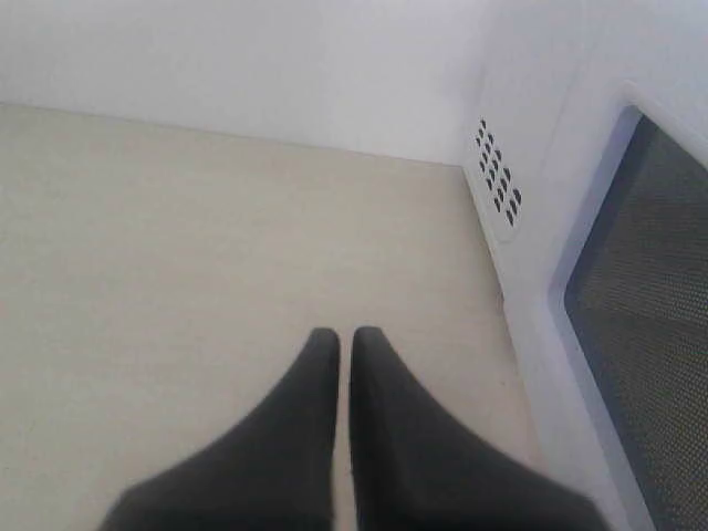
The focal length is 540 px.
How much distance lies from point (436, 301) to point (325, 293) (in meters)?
0.092

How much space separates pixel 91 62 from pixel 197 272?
332 mm

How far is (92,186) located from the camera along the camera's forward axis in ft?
1.738

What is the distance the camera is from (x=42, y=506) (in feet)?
0.892

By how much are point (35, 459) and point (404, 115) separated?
0.492m

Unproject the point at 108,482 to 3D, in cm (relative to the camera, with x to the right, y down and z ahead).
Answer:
(-12.6, 12.6, 28.7)

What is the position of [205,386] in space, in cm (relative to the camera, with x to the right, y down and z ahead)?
(-9.3, 9.2, 34.6)

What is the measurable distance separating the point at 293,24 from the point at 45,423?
0.445 m

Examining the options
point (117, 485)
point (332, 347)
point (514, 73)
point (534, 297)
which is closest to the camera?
point (332, 347)

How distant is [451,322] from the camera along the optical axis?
430 millimetres

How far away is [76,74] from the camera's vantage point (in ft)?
2.050

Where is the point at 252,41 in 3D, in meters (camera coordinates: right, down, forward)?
(-0.108, -0.217, 0.596)

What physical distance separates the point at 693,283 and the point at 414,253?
275 millimetres

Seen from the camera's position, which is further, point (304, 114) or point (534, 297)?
point (304, 114)

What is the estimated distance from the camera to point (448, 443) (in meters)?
0.072

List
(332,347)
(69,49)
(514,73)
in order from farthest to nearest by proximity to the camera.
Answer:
(69,49) → (514,73) → (332,347)

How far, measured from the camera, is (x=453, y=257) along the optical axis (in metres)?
0.509

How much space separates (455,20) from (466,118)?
0.367 feet

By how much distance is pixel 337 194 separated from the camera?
1.908ft

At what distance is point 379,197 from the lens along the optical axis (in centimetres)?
58.7

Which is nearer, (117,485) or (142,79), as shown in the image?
(117,485)

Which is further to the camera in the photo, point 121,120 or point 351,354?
point 121,120

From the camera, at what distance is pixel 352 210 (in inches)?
21.92
